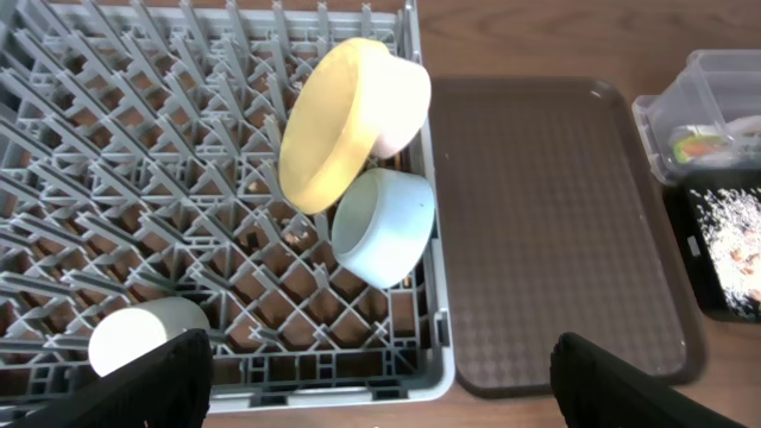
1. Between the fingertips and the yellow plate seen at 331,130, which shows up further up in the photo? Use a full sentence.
In the photo, the yellow plate seen at 331,130 appears further up.
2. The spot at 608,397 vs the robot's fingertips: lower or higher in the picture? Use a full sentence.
The spot at 608,397 is lower in the picture.
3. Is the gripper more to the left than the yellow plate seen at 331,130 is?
no
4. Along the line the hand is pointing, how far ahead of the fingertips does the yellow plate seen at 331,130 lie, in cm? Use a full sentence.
Looking down the gripper's axis, the fingertips are behind the yellow plate seen at 331,130 by 26.7cm.
